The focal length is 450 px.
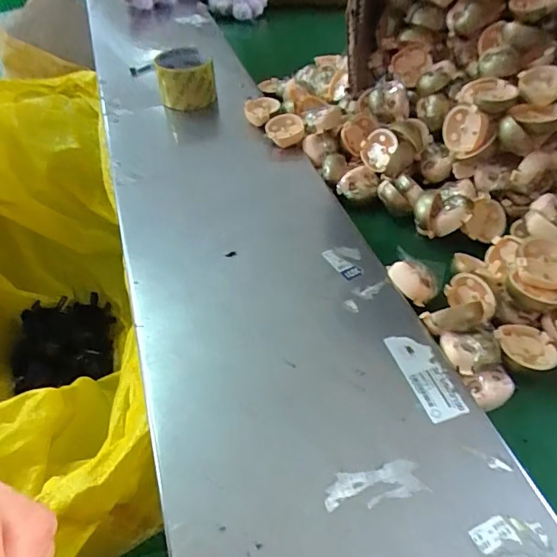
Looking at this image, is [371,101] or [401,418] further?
[371,101]

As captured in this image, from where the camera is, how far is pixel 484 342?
0.370m

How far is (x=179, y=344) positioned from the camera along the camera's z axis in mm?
387

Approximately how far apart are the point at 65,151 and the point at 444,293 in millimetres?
697

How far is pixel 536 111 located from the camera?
48.4 centimetres

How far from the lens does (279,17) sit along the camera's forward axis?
3.370 ft

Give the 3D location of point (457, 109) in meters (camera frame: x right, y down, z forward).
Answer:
(0.195, -0.184, 0.492)

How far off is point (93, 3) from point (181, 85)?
602mm

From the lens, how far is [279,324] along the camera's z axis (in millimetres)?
388

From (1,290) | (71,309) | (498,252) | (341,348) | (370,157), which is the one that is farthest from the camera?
(71,309)

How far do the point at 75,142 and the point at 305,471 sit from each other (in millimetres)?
725

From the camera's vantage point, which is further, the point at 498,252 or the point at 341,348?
the point at 498,252

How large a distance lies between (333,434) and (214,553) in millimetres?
110

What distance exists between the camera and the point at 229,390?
35.6cm

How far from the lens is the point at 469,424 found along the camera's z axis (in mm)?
334

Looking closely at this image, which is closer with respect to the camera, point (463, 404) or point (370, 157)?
point (463, 404)

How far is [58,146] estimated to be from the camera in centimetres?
80.5

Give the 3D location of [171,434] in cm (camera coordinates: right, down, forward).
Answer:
(-7.9, 11.5, 33.3)

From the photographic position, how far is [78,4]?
3.591ft

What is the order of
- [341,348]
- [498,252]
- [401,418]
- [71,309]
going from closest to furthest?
1. [401,418]
2. [341,348]
3. [498,252]
4. [71,309]

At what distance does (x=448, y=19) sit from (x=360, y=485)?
515 millimetres

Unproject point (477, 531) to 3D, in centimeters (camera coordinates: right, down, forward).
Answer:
(12.5, 15.9, 28.5)

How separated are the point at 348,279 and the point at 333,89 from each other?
380mm
